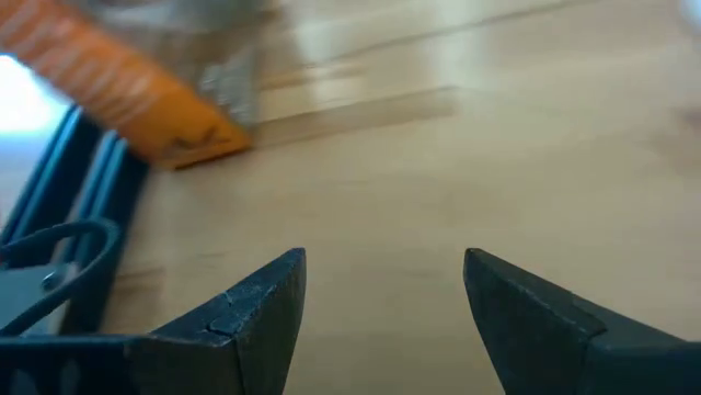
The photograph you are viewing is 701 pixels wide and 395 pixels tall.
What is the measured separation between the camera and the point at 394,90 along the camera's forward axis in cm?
21.8

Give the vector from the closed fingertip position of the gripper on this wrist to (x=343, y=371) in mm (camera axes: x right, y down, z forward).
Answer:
(-14, 53, 41)

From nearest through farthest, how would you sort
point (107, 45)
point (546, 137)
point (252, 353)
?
point (252, 353) → point (107, 45) → point (546, 137)

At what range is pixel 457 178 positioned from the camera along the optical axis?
179 millimetres

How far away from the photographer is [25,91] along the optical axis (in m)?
0.34

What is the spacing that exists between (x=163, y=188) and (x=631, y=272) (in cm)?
25.4

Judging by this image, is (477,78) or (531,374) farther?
(477,78)

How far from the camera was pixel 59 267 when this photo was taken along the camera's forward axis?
0.599ft

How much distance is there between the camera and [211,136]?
20.4 cm

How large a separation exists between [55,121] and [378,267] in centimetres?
31.3

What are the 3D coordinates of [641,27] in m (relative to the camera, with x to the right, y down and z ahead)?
(0.159, -0.095, 0.194)

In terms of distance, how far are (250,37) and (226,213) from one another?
0.525ft

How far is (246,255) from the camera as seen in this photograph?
0.19m

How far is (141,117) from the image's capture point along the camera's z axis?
183mm

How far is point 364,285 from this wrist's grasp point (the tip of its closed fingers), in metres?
0.06

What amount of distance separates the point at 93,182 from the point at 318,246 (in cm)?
14.8

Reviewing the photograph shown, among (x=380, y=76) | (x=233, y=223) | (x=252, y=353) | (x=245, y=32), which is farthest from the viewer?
(x=245, y=32)

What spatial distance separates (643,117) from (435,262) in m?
0.12

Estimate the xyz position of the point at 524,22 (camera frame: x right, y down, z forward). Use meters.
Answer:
(0.105, -0.110, 0.217)

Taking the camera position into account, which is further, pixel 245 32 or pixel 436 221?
pixel 245 32

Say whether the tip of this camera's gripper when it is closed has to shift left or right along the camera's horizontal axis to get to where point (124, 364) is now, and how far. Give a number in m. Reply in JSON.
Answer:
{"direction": "left", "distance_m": 0.033}

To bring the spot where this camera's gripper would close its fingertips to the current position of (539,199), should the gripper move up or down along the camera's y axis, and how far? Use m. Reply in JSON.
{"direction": "up", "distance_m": 0.020}

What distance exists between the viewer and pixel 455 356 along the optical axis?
0.467 feet

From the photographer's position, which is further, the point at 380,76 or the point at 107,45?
the point at 380,76

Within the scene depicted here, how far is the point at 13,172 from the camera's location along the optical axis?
277mm

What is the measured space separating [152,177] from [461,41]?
0.22 m

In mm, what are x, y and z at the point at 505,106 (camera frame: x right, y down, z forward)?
(83, -51, 192)
